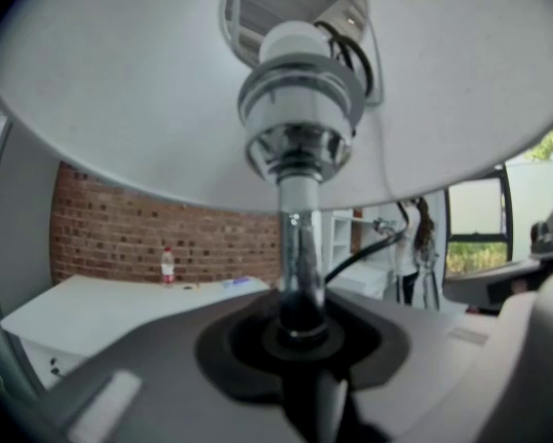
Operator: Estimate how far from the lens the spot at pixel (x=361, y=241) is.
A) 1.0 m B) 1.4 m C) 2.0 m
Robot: C)
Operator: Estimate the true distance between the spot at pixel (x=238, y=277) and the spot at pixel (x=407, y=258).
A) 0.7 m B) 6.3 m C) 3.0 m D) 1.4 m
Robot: D)
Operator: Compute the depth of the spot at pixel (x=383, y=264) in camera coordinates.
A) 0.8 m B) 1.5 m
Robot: B)
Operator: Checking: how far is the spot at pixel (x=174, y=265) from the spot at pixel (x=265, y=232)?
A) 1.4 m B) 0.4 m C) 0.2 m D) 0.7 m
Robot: D)
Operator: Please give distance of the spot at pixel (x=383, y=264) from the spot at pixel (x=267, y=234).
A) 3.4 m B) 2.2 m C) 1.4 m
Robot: C)
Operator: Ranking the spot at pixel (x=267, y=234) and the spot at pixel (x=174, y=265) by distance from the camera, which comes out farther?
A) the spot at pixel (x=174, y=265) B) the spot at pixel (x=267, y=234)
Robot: B)
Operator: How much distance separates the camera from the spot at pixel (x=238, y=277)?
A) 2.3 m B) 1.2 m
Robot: B)
